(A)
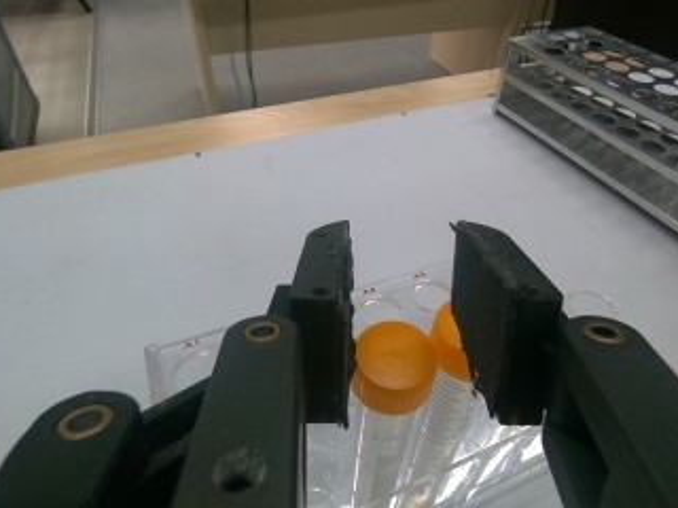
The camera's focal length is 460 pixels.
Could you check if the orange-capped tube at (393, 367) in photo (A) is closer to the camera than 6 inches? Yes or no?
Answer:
yes
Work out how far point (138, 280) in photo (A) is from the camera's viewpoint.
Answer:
11.4 inches
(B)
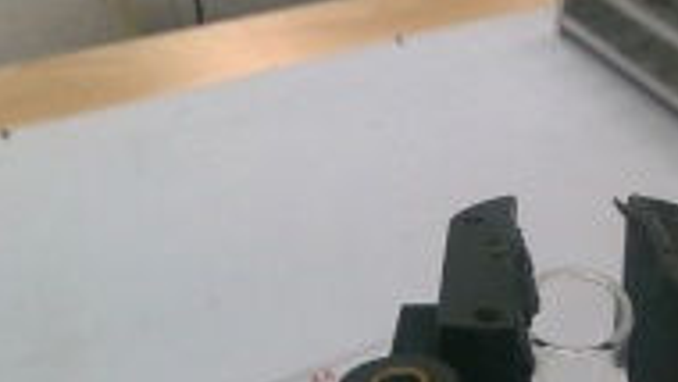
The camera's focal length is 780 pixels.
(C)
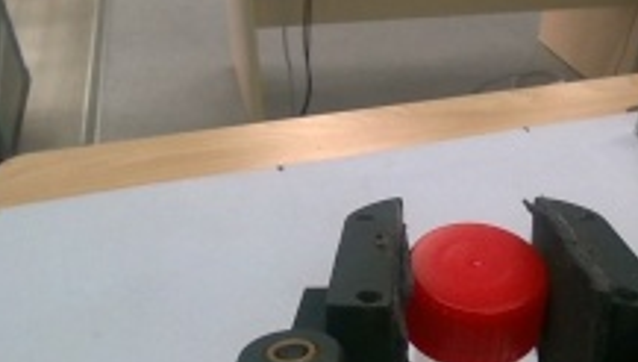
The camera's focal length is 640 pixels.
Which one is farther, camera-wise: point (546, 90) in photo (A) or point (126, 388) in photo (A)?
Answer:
point (546, 90) in photo (A)
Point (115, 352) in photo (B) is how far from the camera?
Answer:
11.1 inches
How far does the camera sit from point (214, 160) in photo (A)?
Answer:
15.3 inches
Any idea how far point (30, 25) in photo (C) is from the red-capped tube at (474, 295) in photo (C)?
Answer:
109.6 inches
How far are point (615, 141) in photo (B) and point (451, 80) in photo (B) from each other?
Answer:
3.7 inches
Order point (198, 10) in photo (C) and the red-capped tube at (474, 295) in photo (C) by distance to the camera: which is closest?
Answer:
the red-capped tube at (474, 295) in photo (C)
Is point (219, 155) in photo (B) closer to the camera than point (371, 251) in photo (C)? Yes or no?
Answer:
no
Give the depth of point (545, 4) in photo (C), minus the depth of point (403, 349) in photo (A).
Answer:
62.7 inches
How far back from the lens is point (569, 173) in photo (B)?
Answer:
13.4 inches
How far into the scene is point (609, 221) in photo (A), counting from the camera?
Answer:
13.2 inches
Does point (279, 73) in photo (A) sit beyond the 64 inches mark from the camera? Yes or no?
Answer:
yes
